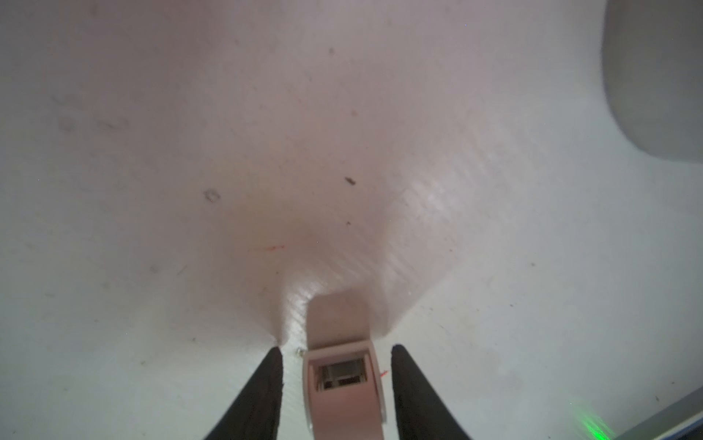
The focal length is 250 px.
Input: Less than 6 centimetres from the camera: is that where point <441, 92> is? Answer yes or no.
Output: No
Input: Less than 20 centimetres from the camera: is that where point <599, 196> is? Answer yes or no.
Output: Yes
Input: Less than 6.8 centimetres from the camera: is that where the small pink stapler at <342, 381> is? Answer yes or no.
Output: No
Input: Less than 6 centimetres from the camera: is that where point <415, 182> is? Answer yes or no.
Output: No
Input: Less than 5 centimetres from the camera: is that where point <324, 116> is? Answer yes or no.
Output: No
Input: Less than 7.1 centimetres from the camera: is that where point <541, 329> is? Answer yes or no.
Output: No
